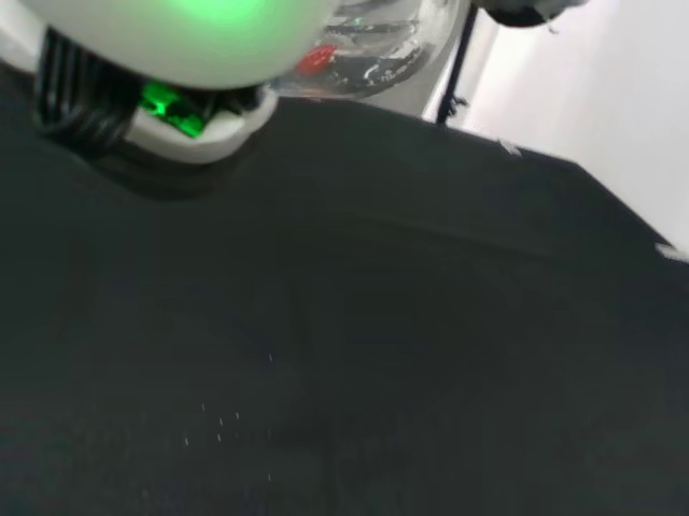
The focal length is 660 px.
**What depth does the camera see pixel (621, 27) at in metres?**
0.879

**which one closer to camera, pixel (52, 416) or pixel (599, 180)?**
pixel (52, 416)

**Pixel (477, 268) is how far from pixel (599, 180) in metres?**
0.450

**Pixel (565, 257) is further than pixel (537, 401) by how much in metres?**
0.207

